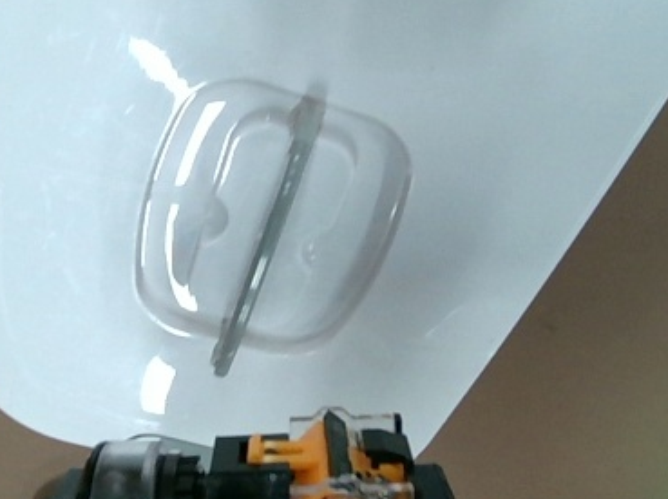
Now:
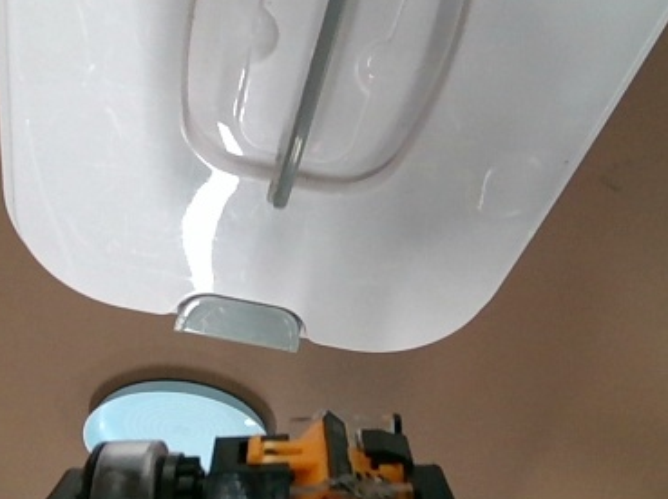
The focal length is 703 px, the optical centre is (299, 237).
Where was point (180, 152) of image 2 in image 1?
[131, 311]
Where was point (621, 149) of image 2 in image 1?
[558, 294]
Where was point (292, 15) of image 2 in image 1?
[242, 203]
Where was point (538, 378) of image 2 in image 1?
out of view
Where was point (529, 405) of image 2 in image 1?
out of view
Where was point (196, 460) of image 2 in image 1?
on the gripper
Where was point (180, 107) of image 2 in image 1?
[134, 272]
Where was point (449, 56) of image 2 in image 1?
[385, 246]
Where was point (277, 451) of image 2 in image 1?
on the gripper
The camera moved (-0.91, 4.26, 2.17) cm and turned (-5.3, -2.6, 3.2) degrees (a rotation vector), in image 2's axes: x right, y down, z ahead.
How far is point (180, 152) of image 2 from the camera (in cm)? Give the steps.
Match in image 1: (131, 311)
Lens distortion: small
Without the rotation = (131, 311) rotated by (5.3, 2.6, -3.2) degrees = (168, 254)
Parallax in y = 254 - 152 = 102 px
Pixels from centre = 254 - 237 = 17 px
Depth = (focal length * move down - pixels from centre * move ahead) / parallax = (703 * 4.26 - 17 * 2.17) / 102 = (2994.78 - 36.89) / 102 = 2957.89 / 102 = 29.0 cm
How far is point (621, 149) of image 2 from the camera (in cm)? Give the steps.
Match in image 1: (558, 294)
Lens distortion: small
Without the rotation = (558, 294) rotated by (5.3, 2.6, -3.2) degrees = (595, 214)
Parallax in y = 214 - 149 = 65 px
Pixels from centre = 214 - 237 = -23 px
Depth = (focal length * move down - pixels from centre * move ahead) / parallax = (703 * 4.26 - (-23) * 2.17) / 65 = (2994.78 - (-49.91)) / 65 = 3044.69 / 65 = 46.8 cm
